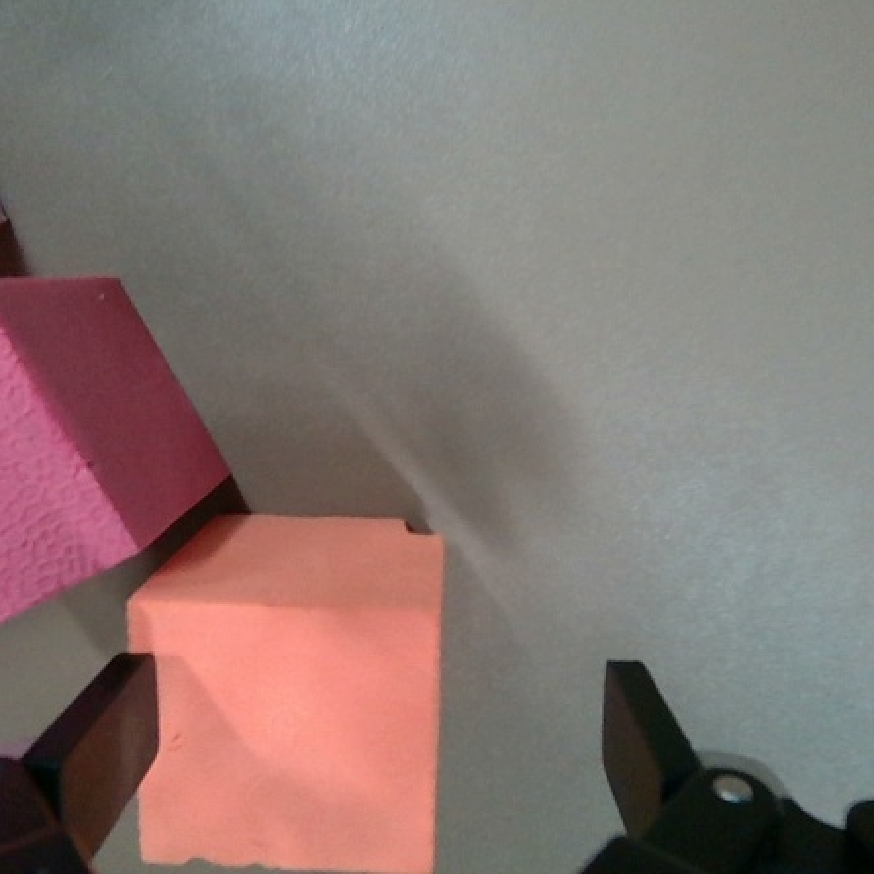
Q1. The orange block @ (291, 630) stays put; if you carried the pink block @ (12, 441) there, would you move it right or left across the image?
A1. Right

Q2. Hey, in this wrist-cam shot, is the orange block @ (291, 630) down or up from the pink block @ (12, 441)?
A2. Down

